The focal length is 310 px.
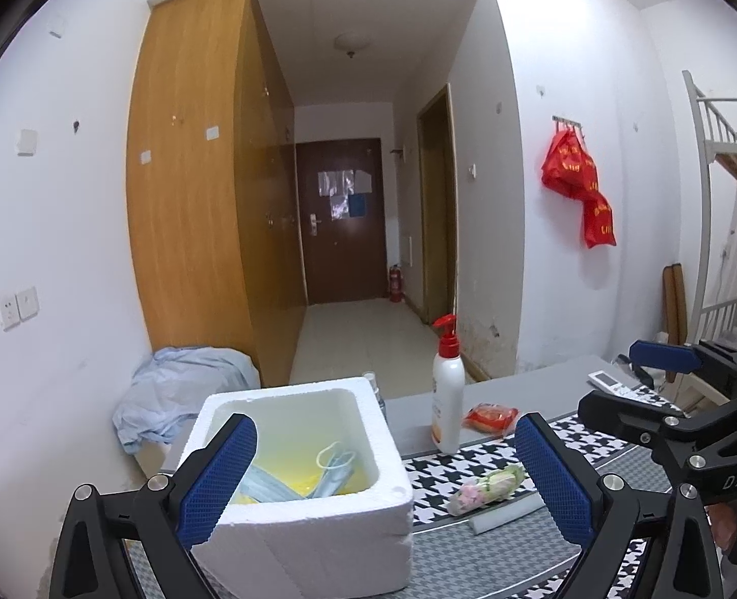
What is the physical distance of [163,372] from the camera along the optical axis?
1157mm

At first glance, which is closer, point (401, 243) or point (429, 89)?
point (429, 89)

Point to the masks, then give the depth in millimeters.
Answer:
(333, 477), 285 millimeters

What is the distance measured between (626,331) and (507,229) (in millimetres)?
1123

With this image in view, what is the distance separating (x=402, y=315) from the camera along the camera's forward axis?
332.7cm

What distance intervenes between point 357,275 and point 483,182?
2.463m

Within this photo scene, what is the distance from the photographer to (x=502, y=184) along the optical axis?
1.420m

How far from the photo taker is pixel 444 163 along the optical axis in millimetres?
2567

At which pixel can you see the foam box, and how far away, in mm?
[311, 535], 156 mm

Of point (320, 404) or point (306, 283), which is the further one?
point (306, 283)

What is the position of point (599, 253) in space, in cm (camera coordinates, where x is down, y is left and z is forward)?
(-27.9, -124.6, 135.7)

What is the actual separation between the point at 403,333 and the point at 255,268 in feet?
5.423

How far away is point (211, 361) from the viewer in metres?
1.223

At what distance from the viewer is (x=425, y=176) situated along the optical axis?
263.0 cm

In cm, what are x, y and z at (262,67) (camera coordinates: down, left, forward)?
(-149.3, 69.2, 152.2)

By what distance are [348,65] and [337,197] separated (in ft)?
5.395

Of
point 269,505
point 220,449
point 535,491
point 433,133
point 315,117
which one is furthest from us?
point 315,117

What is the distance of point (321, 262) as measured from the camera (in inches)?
150.77

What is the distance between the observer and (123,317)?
1.086 m
